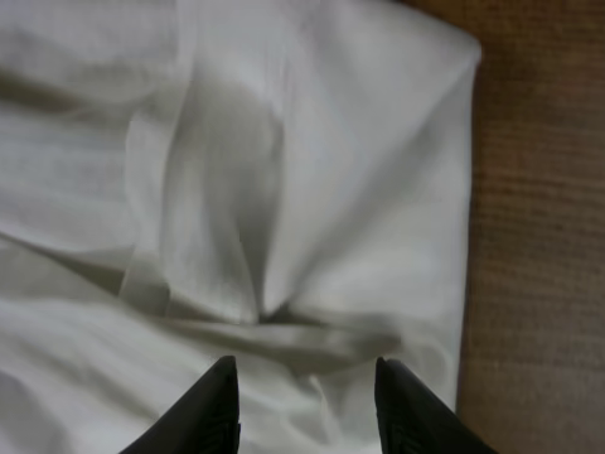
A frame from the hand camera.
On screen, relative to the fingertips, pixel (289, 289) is higher.
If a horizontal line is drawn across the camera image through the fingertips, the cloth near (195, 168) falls above it.
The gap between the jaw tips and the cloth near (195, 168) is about 64 mm.
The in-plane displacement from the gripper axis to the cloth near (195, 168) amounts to 34 mm to the left and 38 mm up.
